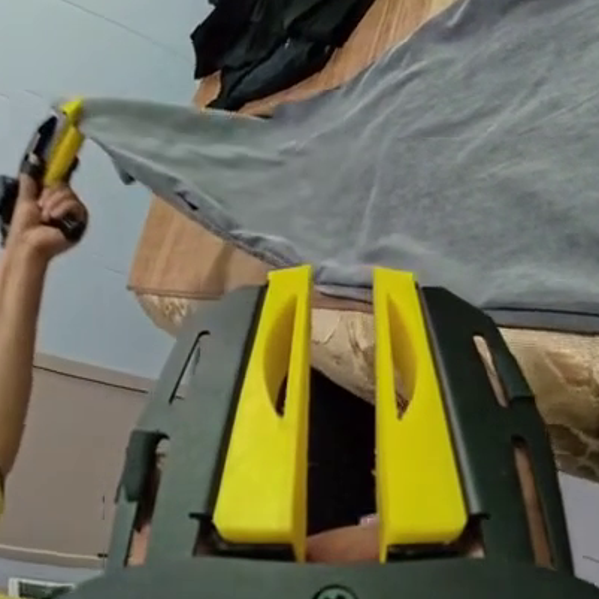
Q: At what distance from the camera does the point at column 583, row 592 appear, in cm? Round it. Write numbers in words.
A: Four centimetres
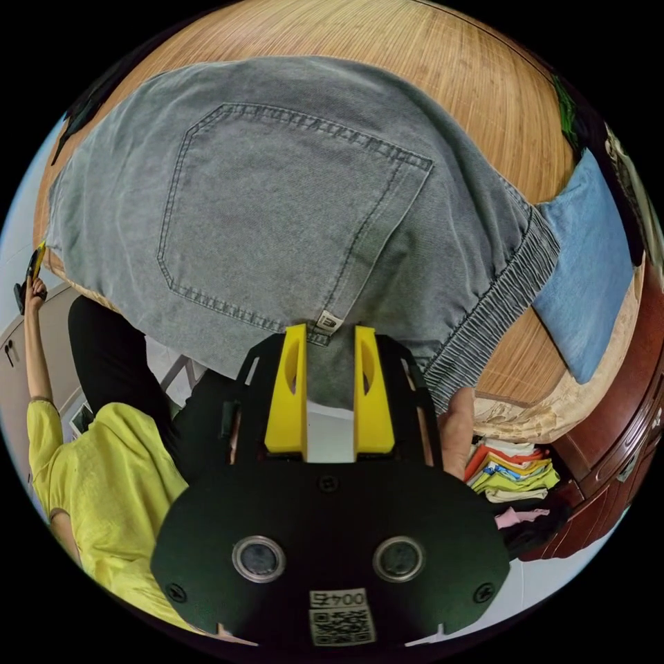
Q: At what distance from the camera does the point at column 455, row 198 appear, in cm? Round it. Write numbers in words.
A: Nine centimetres
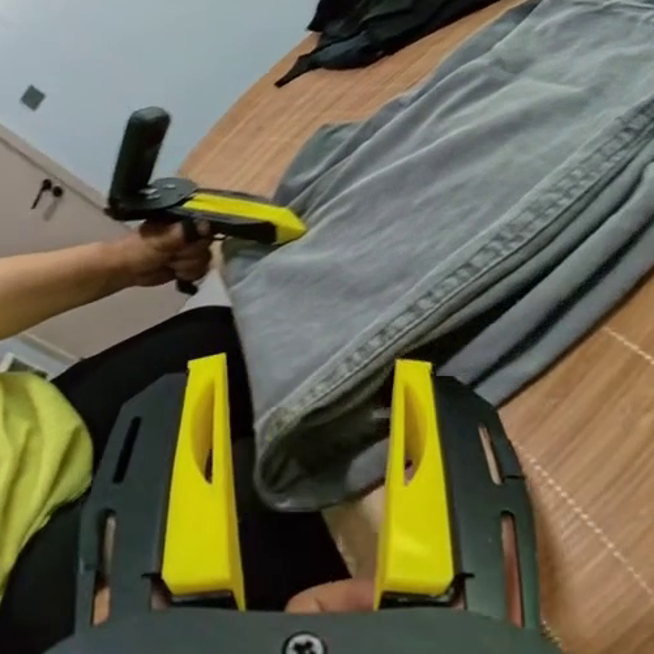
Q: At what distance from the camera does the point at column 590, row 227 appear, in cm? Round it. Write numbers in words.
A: Thirteen centimetres
